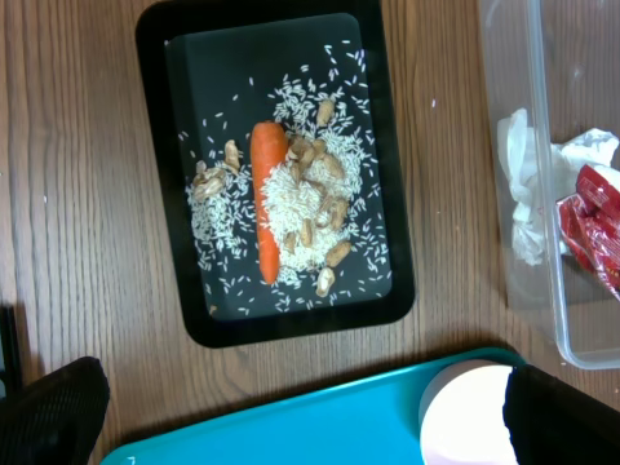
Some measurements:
### Would turning the camera right reduce the error in centring the red wrapper?
[A] no [B] yes
B

### A guess about which side of the carrot the red wrapper is on turned out correct. Which side was guessed, left or right?
[A] right [B] left
A

### If the photo were flipped upside down, which of the red wrapper or the carrot would end up nearer the bottom edge?
[A] the carrot [B] the red wrapper
A

